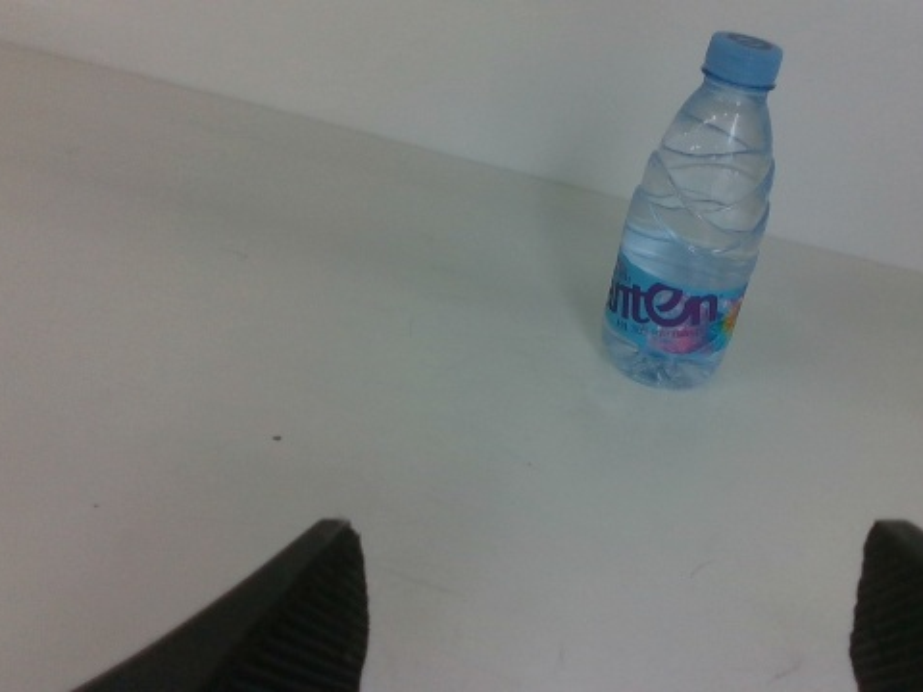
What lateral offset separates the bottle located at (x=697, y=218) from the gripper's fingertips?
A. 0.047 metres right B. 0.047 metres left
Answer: A
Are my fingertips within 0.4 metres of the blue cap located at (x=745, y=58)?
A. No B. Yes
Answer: B
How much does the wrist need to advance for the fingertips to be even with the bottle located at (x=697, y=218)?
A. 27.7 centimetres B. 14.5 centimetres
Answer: A
